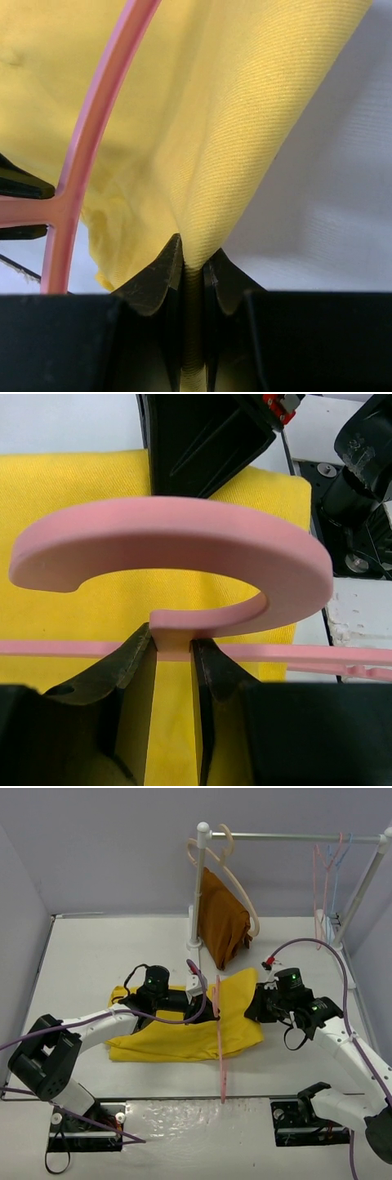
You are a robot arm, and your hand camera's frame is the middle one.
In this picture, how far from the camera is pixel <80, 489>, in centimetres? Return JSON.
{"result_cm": 18.3}
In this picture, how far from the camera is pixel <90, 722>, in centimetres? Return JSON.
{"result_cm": 4.8}
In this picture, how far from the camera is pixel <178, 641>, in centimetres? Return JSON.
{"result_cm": 13.6}
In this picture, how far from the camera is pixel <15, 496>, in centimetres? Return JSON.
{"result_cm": 18.6}
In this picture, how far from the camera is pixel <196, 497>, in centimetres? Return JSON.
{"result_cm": 18.1}
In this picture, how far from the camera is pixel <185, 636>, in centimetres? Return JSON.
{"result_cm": 12.8}
